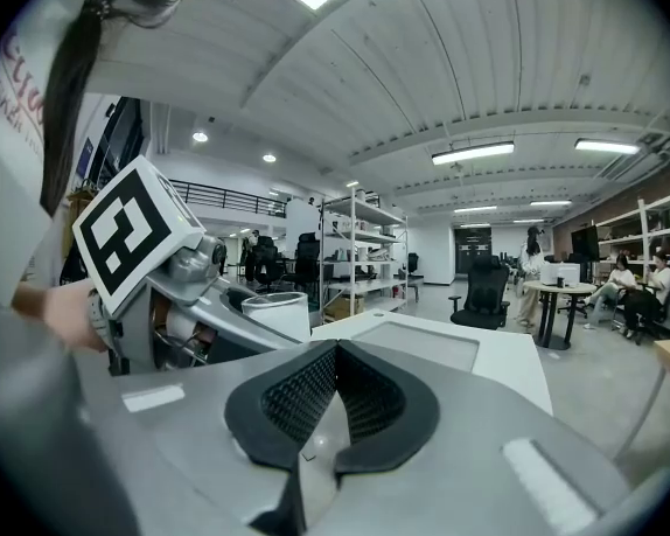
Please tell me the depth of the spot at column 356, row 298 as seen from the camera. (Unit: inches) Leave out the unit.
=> 68.2
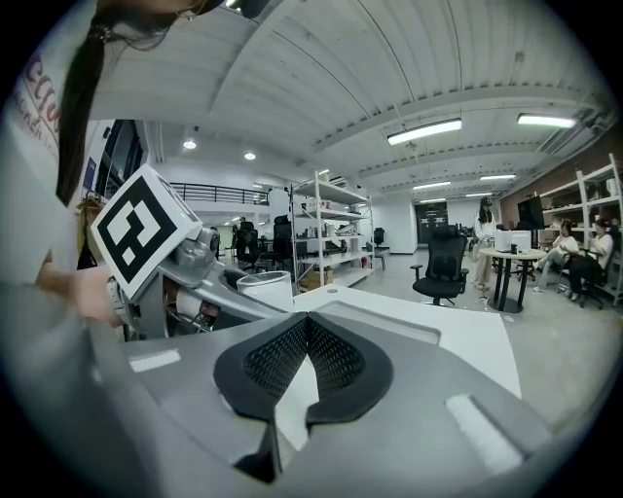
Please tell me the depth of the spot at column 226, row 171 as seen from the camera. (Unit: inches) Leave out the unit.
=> 194.1
